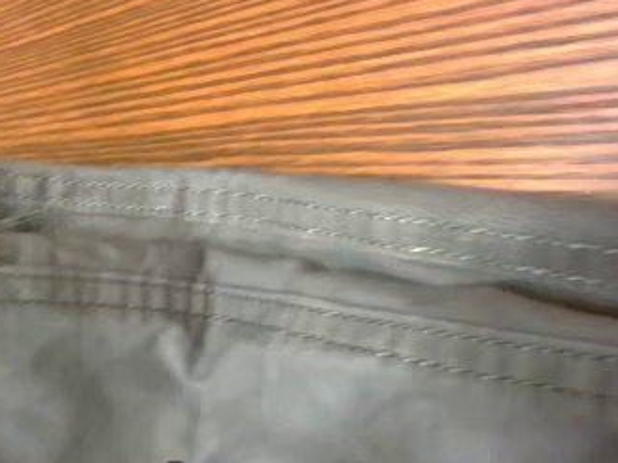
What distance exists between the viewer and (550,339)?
13.5 cm

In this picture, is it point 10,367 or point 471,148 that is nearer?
point 471,148

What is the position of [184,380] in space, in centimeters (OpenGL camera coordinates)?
(-3.7, -4.4, -17.5)

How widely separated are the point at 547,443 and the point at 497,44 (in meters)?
0.084

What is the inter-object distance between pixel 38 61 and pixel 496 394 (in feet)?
0.659

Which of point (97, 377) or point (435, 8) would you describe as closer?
point (435, 8)

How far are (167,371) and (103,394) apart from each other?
2.2 cm

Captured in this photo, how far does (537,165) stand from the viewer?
137mm

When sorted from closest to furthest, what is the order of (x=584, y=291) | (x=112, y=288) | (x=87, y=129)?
(x=584, y=291) < (x=112, y=288) < (x=87, y=129)

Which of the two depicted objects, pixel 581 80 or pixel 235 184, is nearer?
pixel 581 80

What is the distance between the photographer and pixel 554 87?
137mm

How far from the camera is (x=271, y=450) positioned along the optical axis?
161mm

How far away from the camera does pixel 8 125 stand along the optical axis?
24.0cm

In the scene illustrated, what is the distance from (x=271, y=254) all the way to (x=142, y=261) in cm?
4.3

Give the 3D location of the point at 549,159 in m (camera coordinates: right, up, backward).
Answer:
(0.047, 0.014, -0.137)

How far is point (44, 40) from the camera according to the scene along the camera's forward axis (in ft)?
0.753

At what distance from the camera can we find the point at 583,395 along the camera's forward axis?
132mm

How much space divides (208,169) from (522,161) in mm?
84

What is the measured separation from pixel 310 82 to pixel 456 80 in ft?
0.125

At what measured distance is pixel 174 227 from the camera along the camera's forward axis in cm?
18.5

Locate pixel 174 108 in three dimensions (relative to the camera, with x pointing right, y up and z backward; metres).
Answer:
(-0.043, 0.039, -0.192)

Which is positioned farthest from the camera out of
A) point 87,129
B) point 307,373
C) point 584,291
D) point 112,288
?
point 87,129

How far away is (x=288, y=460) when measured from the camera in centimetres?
15.8
